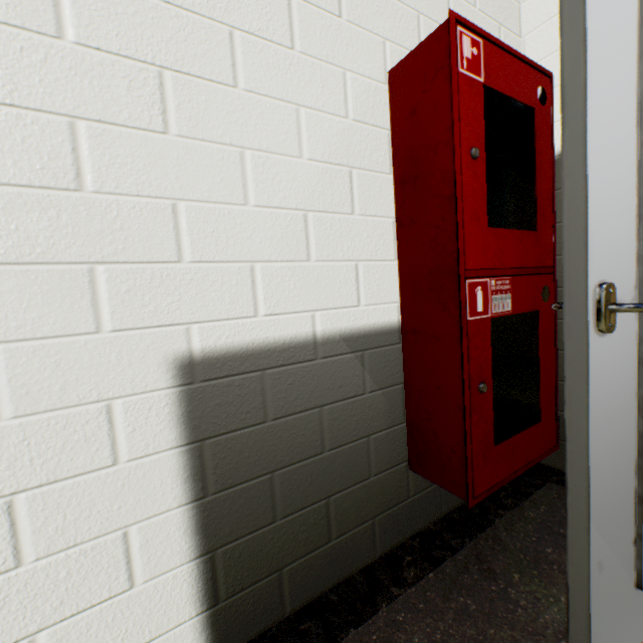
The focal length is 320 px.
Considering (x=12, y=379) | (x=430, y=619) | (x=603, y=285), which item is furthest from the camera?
(x=430, y=619)

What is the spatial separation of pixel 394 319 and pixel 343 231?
41 cm

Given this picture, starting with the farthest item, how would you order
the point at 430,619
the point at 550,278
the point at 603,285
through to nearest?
1. the point at 550,278
2. the point at 430,619
3. the point at 603,285

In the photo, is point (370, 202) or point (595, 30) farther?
point (370, 202)

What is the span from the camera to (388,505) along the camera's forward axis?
51.4 inches

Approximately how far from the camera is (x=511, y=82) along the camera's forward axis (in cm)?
118

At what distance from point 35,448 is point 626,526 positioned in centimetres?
150

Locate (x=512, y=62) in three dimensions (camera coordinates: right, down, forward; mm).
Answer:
(700, -946, 1176)

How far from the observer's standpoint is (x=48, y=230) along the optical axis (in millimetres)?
725

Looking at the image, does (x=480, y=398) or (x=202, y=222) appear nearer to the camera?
(x=202, y=222)

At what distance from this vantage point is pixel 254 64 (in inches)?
37.9

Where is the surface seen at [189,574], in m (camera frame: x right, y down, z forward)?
(-0.37, 0.71, 0.91)

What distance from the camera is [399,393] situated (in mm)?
1320

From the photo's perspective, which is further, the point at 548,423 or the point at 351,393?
the point at 548,423

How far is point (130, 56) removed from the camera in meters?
0.80

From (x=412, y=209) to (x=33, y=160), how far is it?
1.09 meters

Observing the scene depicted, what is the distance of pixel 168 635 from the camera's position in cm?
88

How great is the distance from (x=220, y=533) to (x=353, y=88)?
1.53m

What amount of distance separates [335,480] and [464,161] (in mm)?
1179

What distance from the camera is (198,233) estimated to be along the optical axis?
893 millimetres

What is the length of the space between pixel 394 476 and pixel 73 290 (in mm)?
1263

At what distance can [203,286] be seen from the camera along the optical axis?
904mm

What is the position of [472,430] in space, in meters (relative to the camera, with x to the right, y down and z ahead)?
(0.52, 0.38, 1.11)
